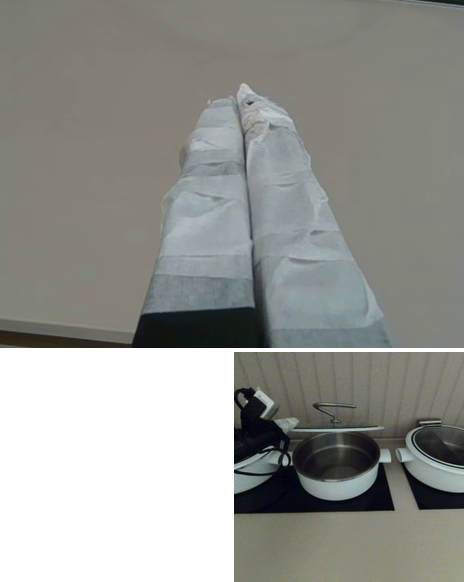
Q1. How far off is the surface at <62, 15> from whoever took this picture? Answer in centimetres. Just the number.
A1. 26.9

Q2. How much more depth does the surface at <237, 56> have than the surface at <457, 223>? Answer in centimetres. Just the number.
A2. 4.1

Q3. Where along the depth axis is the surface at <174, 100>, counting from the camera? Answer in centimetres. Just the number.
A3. 24.3

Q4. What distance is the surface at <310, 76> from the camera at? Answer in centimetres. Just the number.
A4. 26.1

